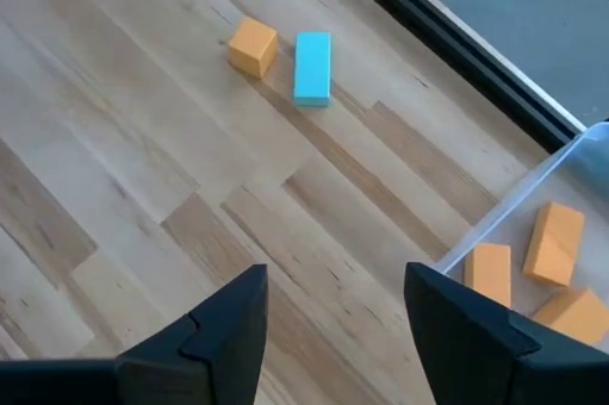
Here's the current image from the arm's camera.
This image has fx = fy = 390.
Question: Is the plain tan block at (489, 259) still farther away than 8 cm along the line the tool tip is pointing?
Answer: Yes

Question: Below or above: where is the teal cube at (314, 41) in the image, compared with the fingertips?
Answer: Above

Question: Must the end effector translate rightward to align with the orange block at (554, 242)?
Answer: Yes

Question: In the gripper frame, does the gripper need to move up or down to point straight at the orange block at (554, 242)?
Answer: Down

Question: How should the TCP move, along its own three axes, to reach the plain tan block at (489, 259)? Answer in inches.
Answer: Right 5.2 in / down 3.2 in / forward 6.6 in

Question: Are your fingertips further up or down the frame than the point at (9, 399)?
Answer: Up

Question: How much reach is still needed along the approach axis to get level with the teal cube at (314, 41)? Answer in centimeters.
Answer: 26.2 cm

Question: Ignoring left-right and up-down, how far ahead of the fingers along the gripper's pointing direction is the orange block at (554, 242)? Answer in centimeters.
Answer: 17.6 cm

